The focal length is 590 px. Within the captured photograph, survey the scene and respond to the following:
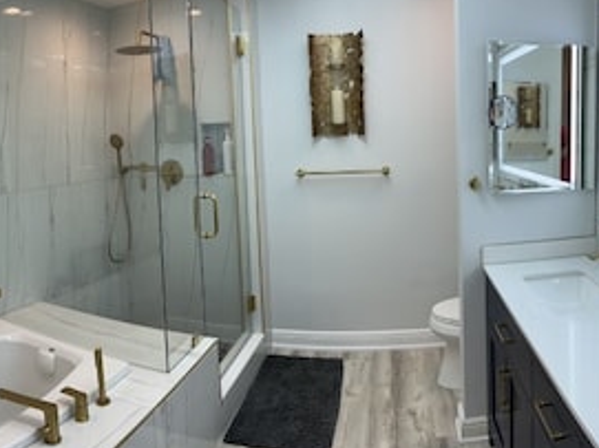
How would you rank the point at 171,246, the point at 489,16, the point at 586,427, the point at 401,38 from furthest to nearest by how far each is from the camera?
1. the point at 401,38
2. the point at 171,246
3. the point at 489,16
4. the point at 586,427

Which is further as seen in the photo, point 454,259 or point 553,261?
point 454,259

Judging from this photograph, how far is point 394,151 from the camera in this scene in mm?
3515

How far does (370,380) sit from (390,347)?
44 cm

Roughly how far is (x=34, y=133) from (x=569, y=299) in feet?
8.61

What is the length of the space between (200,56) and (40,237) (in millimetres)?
1261

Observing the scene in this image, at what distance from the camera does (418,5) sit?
338 centimetres

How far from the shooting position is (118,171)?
2907mm

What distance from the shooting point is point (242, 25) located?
344 centimetres

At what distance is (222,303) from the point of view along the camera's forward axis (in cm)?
330

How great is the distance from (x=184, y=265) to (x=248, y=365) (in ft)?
2.39

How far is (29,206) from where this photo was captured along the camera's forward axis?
121 inches

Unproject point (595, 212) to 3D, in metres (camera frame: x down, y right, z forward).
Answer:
(-0.05, 1.29, 2.52)

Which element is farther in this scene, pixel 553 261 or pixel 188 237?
pixel 188 237

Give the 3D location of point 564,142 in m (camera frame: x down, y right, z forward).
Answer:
(-0.36, 1.15, 2.50)

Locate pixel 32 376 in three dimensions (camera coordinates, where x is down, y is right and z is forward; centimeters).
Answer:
(67, -119, 264)

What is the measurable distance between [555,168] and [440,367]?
1370 millimetres

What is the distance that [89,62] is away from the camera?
2940 millimetres

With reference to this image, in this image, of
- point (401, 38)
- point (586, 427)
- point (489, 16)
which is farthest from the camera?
point (401, 38)

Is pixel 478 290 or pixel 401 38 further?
pixel 401 38

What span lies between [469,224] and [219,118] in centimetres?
156

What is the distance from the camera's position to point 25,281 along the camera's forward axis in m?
3.08

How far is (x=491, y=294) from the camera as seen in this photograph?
92.6 inches
